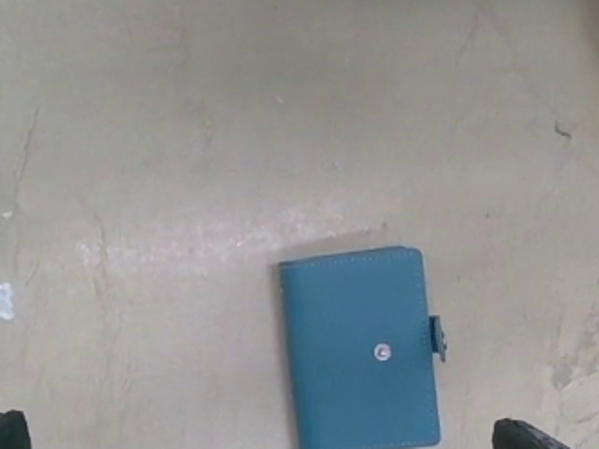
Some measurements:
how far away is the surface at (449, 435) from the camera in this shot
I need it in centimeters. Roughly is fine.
approx. 44 centimeters
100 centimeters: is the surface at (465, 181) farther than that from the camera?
no
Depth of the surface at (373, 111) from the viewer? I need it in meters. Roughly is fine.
approx. 0.45 meters
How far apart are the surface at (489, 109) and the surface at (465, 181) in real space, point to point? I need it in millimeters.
approx. 48 millimeters
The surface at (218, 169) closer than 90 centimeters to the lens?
yes
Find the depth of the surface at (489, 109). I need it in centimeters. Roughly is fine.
approx. 47 centimeters
